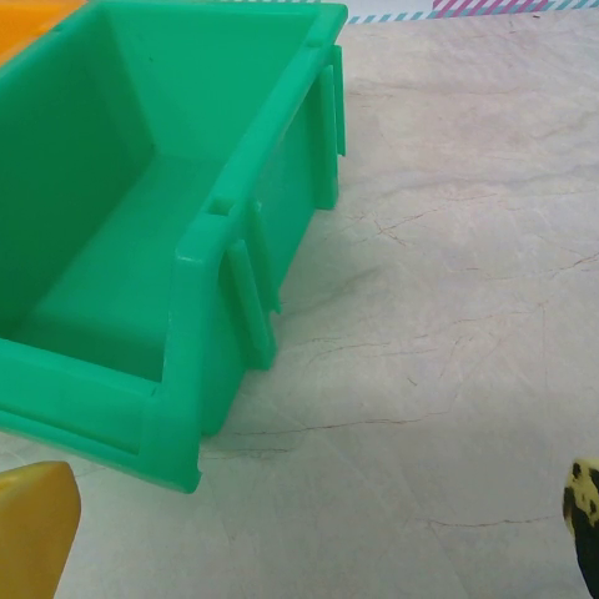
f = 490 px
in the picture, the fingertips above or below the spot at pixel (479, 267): below
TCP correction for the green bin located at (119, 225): 10 cm to the left / 0 cm up
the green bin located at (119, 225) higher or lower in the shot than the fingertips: higher
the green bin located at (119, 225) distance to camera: 24 cm
